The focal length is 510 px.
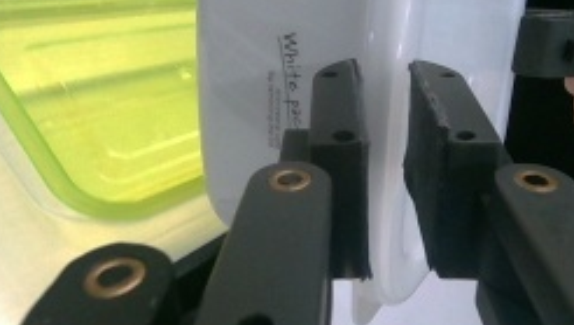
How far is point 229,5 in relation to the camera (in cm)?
15.4

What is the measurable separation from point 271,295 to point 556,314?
0.104ft

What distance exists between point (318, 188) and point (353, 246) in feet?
0.063

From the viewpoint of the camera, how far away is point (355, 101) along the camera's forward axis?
0.095 meters

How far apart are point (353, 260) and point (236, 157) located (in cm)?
8.9

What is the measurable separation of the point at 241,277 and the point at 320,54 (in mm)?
87

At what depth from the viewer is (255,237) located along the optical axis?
0.066 metres

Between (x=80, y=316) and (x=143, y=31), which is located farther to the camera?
(x=143, y=31)

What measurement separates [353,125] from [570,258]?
41 mm

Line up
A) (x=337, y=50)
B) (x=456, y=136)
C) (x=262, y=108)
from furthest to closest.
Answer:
(x=262, y=108), (x=337, y=50), (x=456, y=136)

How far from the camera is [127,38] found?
0.798ft

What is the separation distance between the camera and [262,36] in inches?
5.88

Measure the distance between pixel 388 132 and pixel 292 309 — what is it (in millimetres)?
70

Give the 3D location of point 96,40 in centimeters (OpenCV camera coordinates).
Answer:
(-8.4, -5.4, 23.3)

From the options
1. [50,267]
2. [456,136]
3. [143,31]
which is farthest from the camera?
[143,31]

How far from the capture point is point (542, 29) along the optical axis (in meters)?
0.185

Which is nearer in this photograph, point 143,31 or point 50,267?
point 50,267

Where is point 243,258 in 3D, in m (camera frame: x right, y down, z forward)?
(-0.005, 0.011, 0.063)

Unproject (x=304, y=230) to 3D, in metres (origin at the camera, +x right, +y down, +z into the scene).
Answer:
(0.002, 0.009, 0.067)

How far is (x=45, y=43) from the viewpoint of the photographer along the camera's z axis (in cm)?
21.7

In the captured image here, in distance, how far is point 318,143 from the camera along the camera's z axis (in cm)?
8.3

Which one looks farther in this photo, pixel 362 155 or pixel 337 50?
pixel 337 50

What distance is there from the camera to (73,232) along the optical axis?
213 millimetres
